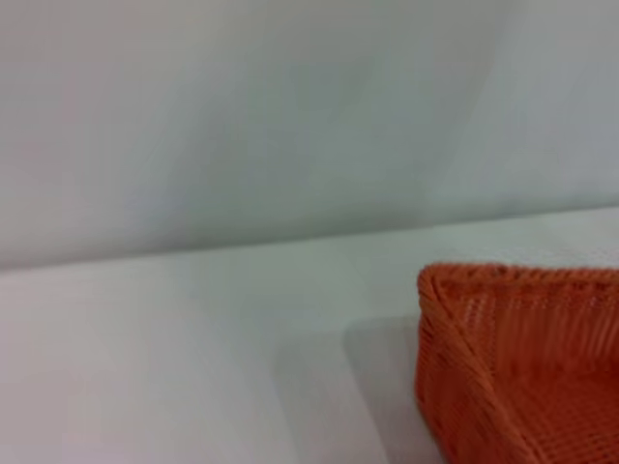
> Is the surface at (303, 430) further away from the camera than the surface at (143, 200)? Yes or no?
No.
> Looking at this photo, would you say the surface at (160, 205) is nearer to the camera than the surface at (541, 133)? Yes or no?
Yes.
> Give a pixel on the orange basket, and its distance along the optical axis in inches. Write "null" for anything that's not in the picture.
(522, 367), 16.3 inches
